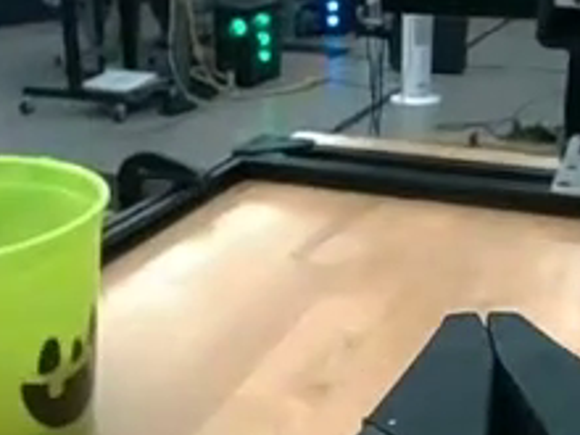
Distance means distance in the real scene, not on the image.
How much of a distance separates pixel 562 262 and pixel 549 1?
19.4 cm

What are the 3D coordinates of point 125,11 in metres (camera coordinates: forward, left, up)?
(5.030, 0.917, 1.173)

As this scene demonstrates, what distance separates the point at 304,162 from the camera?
0.797m

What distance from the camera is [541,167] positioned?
769 millimetres

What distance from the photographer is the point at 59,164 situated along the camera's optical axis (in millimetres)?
444

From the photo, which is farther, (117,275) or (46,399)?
(117,275)

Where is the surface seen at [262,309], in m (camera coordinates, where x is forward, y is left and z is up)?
(0.549, 0.016, -0.058)

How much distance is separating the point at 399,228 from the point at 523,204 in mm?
116

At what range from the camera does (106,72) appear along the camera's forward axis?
5.140 m

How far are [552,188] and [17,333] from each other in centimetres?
47.9

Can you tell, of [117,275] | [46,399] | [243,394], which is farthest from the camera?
[117,275]

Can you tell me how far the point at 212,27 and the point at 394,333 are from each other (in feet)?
16.829

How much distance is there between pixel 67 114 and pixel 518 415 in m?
4.754

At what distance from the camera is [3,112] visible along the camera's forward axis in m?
4.669

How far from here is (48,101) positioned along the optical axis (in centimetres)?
492.8

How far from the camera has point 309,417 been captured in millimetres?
430

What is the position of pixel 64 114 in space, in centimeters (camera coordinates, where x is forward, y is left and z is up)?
(465.8, 115.6, 53.9)

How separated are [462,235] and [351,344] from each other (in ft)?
0.643

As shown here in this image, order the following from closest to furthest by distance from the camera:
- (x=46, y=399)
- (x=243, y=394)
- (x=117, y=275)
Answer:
(x=46, y=399) → (x=243, y=394) → (x=117, y=275)

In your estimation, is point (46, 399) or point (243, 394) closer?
point (46, 399)

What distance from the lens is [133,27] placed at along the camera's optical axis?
5104 mm

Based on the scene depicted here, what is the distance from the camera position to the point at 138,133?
4226 mm
